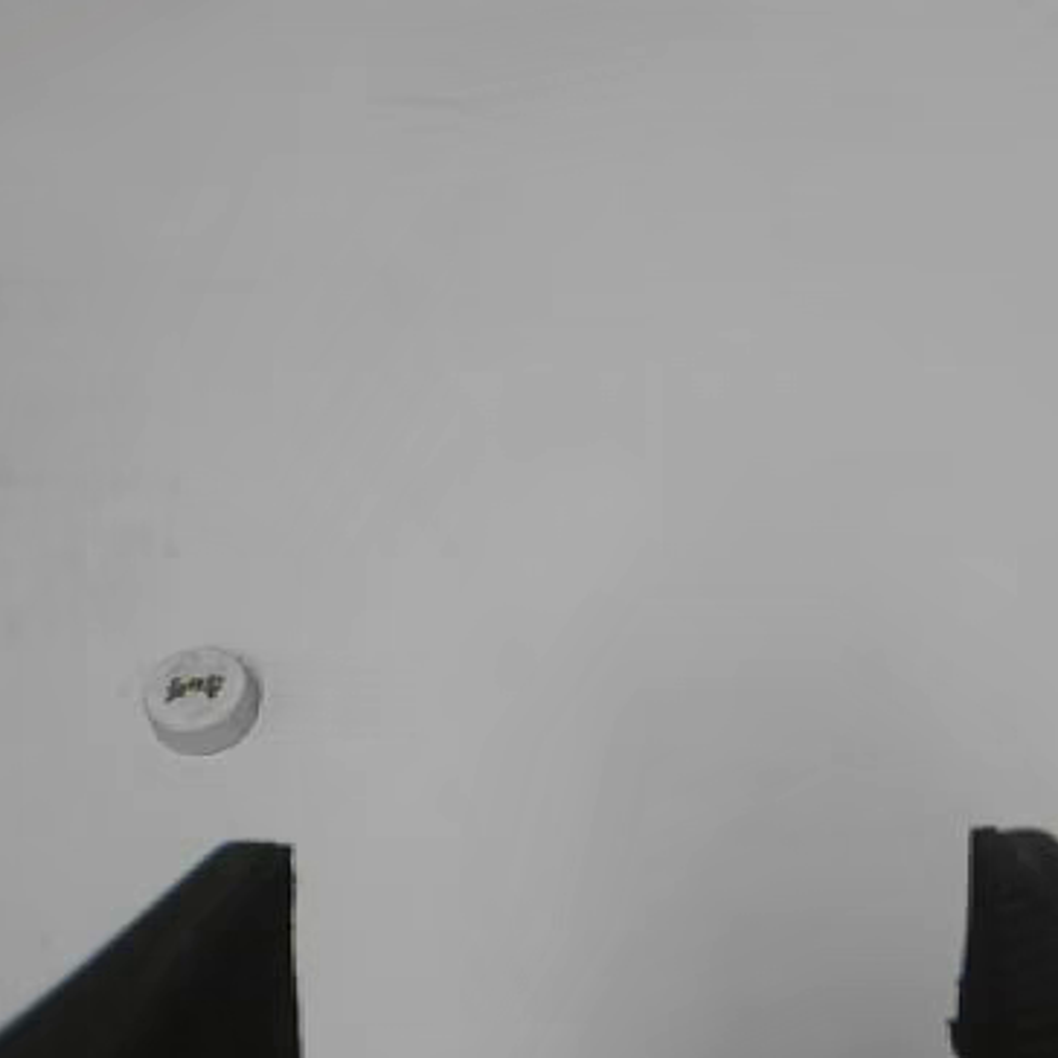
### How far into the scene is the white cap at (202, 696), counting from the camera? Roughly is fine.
Approx. 16 in.

